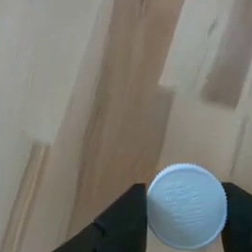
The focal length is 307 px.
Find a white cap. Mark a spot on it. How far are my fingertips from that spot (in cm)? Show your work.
Where the fingertips would meet: at (186, 199), depth ~ 11.0 cm
White cap: at (186, 208), depth ~ 9.3 cm
Forward = object depth - fingertip depth = 9.3 - 11.0 = -1.7 cm
Right of the fingertips ~ -0.1 cm
Down from the fingertips ~ 0.0 cm
Total distance = sqrt(forward**2 + right**2 + down**2) = sqrt((-1.7)**2 + (-0.1)**2 + 0.0**2) = 1.7 cm
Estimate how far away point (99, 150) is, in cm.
17.1
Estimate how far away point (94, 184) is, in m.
0.170
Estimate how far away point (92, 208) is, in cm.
17.0
